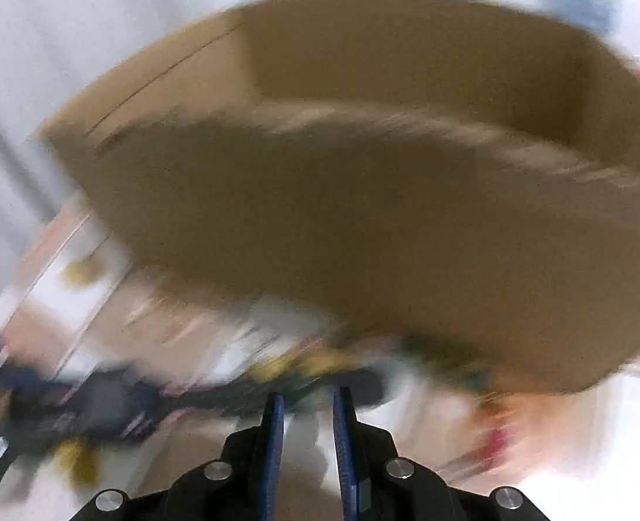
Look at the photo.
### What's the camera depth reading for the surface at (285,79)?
311 mm

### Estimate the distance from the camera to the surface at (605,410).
111 mm

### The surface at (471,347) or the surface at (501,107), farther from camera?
the surface at (501,107)

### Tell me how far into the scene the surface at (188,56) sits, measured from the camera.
214 mm

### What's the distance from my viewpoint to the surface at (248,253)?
147 mm

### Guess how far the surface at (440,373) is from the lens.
136 mm

